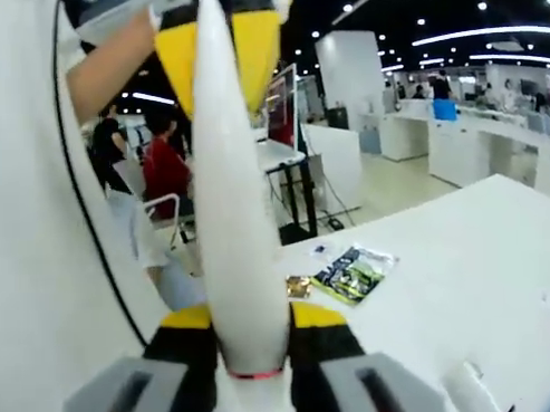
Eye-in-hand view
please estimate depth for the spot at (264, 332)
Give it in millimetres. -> ~73 mm.
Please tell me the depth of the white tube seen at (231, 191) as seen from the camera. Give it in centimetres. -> ~7.0 cm.
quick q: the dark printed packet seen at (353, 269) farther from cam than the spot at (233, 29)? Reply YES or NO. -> YES.
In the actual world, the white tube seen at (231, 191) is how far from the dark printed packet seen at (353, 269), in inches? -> ~16.6 in.
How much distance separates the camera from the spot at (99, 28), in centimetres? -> ~135.5 cm.
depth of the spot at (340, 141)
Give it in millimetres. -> ~1902 mm.
